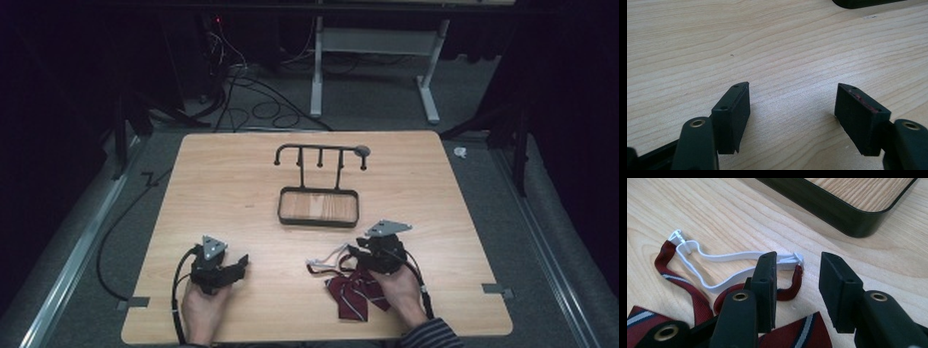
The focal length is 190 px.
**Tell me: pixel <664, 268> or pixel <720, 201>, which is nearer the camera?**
Pixel <664, 268>.

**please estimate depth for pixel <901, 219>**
About 15.5 centimeters.

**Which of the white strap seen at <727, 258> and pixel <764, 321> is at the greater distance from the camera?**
The white strap seen at <727, 258>.

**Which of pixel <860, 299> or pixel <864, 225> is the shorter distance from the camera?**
Pixel <860, 299>.

